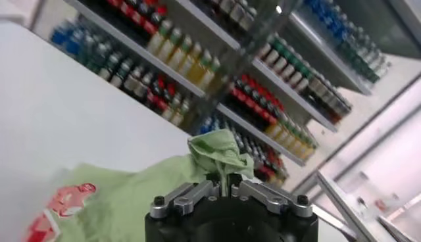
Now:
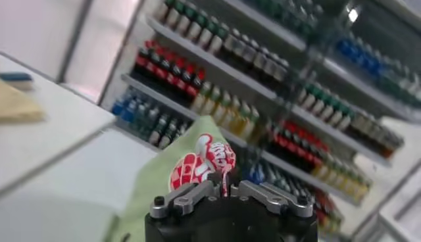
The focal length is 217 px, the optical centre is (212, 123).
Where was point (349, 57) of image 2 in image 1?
[317, 15]
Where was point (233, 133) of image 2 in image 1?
[192, 81]
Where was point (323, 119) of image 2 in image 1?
[283, 78]
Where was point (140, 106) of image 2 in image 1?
[88, 38]
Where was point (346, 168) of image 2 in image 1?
[298, 129]
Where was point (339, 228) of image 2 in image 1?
[283, 184]
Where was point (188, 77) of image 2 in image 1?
[145, 10]
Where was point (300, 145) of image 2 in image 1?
[258, 102]
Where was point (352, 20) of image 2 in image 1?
out of view
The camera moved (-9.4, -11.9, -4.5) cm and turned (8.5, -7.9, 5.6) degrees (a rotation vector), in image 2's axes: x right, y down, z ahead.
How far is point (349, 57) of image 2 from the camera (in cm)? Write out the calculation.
In image 1: (317, 15)
Lens distortion: small
Corrected for the turn = (317, 15) rotated by (-8.5, 7.9, -5.6) degrees = (338, 35)
Shift in y = 35 - 57 = -22 px
Pixels from centre = 35 - 123 = -88 px
Depth = (focal length · move down - pixels from centre · move ahead) / shift = (217 · (-11.9) - (-88) · (-4.5)) / (-22) = (-2582.3 - 396) / (-22) = -2978.3 / (-22) = 135.4 cm
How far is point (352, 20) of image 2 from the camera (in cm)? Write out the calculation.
In image 1: out of view, so can't triangulate
Depth ≈ 114.2 cm
